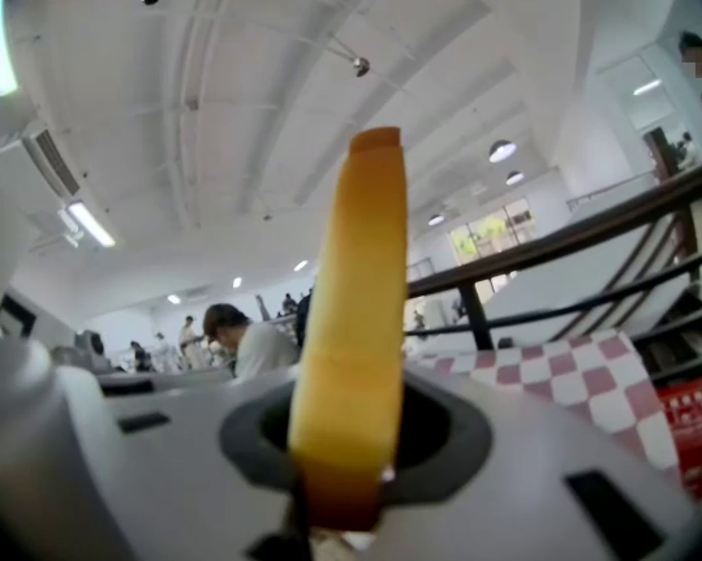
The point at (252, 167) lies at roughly 288.6 cm from the camera.
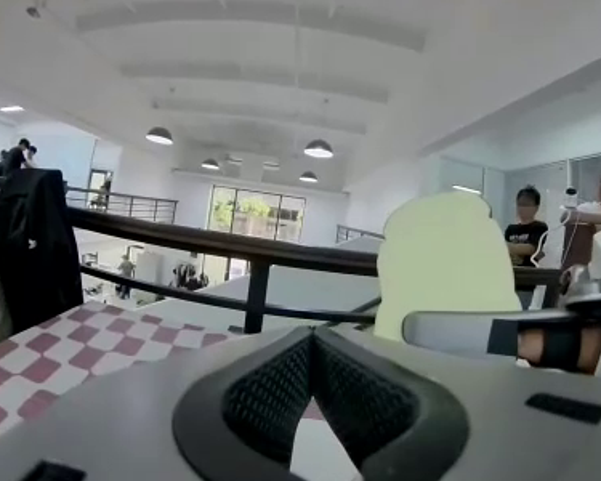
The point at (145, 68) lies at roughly 342.7 cm from the camera.
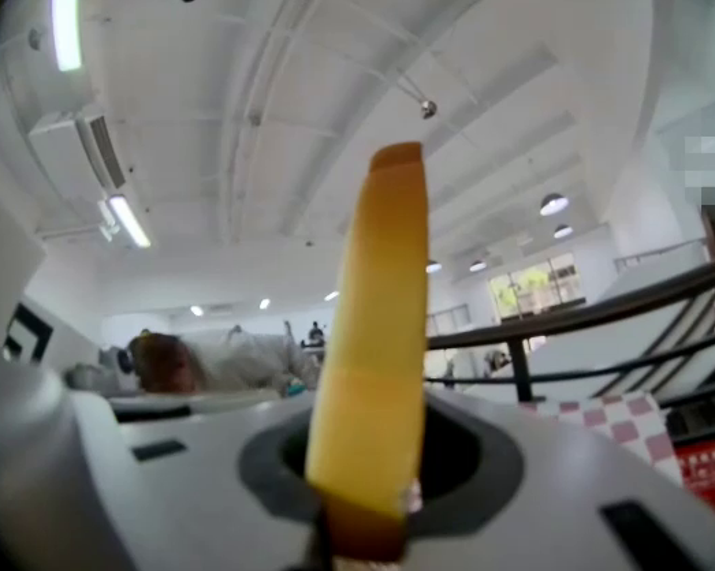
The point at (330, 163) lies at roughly 274.9 cm from the camera.
